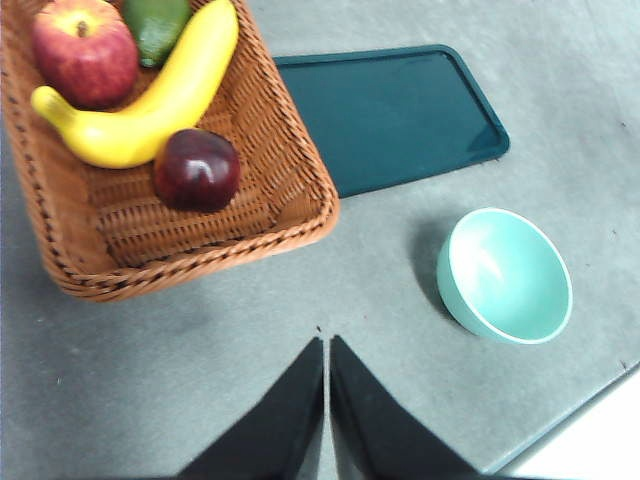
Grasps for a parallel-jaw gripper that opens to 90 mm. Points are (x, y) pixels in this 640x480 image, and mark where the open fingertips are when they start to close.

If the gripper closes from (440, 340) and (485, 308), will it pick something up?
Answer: Yes

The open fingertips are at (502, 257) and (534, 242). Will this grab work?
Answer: Yes

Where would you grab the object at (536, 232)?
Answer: [[479, 202], [479, 253]]

